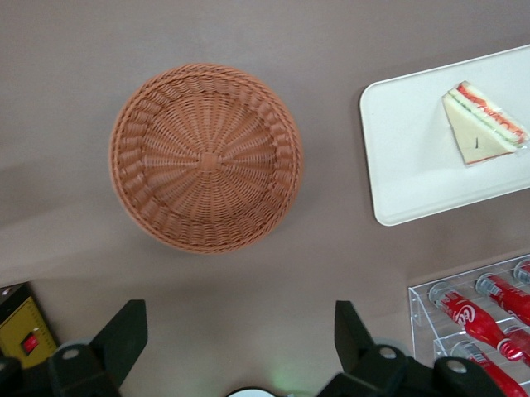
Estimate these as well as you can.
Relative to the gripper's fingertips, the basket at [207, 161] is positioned 0.084 metres left, 0.058 metres up and 0.383 metres forward.
